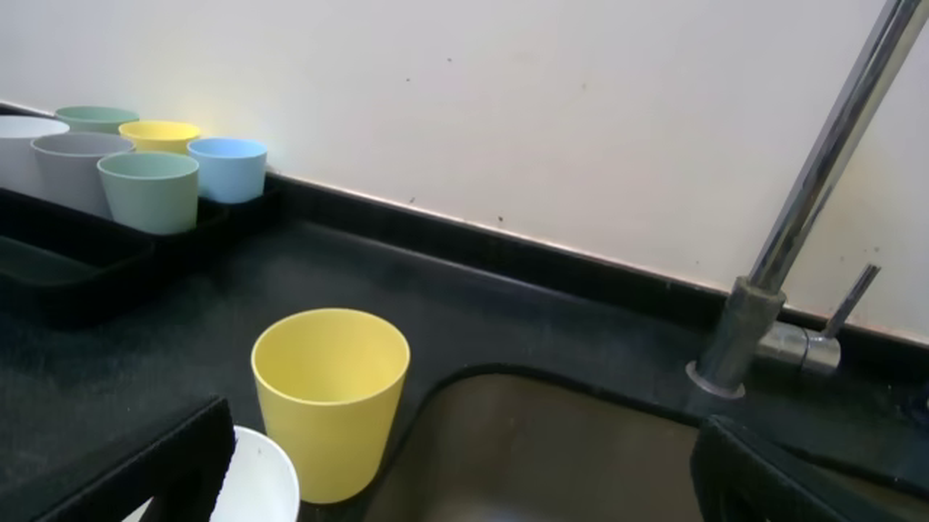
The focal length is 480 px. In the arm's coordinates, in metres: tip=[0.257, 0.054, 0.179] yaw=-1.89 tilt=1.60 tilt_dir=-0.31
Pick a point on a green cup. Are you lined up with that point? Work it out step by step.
Green cup: at (166, 180)
Spot straight below the gripper: below the picture
Error right in the picture ≈ -0.246 m
Error up in the picture ≈ 0.305 m
Picture right, in the arm's axes = (cos(yaw), sin(yaw)) = (cos(-1.89), sin(-1.89)) = (-0.314, -0.949)
Picture up, in the arm's axes = (-sin(yaw), cos(yaw)) = (0.949, -0.314)
Move = error right × picture right + error up × picture up = -0.246 × (-0.314, -0.949) + 0.305 × (0.949, -0.314) = (0.367, 0.138) m
Goal = tip + move = (0.257, 0.054) + (0.367, 0.138) = (0.624, 0.192) m
Distance to move = √(0.367² + 0.138²) = 0.392 m
Lined up (within 0.02 m)? 0.392 ≥ 0.02, so no
